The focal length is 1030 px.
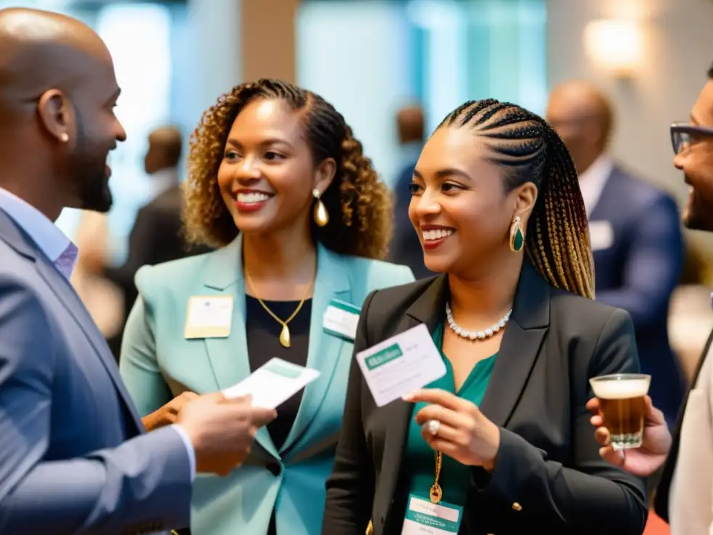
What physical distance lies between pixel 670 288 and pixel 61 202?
3.10 meters

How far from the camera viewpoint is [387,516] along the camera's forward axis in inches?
86.8

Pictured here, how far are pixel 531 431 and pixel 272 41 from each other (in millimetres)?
5872

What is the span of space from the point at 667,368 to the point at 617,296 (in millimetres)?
397

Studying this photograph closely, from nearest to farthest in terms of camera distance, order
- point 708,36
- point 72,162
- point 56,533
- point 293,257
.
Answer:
point 56,533 → point 72,162 → point 293,257 → point 708,36

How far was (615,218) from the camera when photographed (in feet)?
14.3

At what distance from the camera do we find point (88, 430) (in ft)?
5.61

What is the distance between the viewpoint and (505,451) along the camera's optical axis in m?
2.02

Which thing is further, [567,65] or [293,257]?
[567,65]

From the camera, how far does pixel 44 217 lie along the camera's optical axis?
1.83m

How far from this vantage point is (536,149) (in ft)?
7.94

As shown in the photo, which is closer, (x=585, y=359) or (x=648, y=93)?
(x=585, y=359)

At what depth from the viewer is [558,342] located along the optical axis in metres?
2.24

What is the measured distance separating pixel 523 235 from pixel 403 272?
0.82 m

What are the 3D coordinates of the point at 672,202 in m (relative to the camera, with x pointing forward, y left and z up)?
(4.41, -1.35, 0.28)

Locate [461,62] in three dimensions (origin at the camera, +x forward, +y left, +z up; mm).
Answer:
(9944, -1011, 1975)

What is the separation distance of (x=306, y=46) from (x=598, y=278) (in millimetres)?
6391

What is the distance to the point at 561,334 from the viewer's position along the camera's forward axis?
2.24 m

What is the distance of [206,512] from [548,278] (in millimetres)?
1097

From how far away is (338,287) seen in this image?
9.97 ft

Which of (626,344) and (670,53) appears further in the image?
(670,53)

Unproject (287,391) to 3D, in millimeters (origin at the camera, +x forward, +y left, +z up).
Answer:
(2020, 135, -243)

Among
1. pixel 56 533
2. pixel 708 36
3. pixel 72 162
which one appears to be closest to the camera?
pixel 56 533
